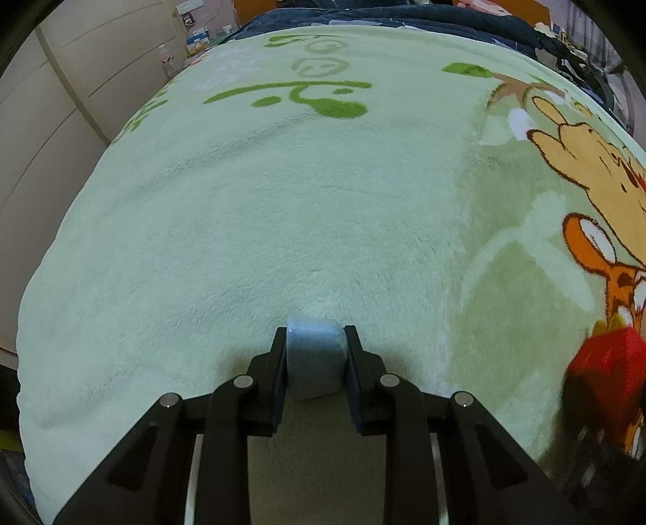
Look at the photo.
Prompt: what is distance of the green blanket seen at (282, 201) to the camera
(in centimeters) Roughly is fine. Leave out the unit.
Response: 14

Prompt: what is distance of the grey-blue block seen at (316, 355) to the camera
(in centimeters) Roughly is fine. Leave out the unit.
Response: 9

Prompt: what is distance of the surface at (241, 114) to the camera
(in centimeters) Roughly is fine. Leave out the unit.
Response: 20

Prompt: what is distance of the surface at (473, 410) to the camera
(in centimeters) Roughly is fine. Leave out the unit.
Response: 6

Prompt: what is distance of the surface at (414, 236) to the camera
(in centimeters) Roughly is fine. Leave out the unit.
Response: 12

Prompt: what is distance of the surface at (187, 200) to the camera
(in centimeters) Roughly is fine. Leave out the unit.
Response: 15

